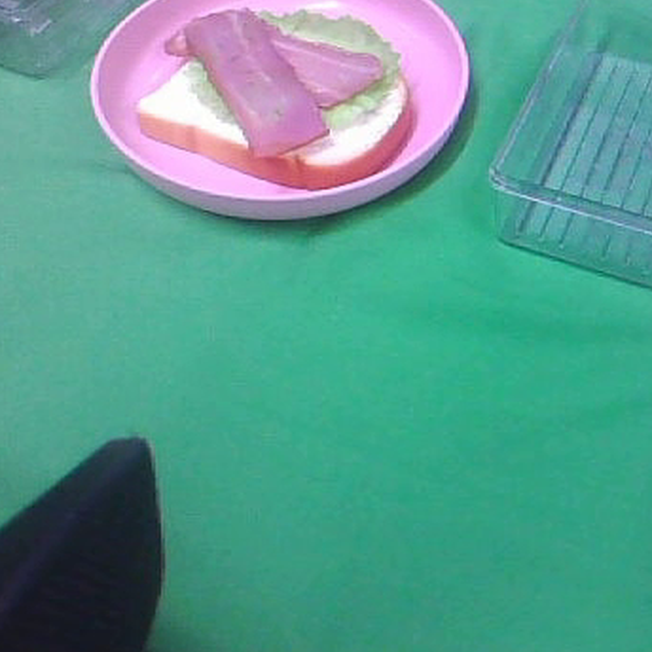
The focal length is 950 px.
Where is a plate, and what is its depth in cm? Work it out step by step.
Location: (133, 63)
Endpoints: (91, 90), (467, 90)
Span in the image = 467 - 91 = 376 px
Physical span ~ 20.2 cm
Depth = focal length * physical span / span in the image = 950 * 20.2 / 376 = 51.0 cm
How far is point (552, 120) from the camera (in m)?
0.54
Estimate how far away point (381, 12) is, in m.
0.58
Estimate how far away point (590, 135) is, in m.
0.53
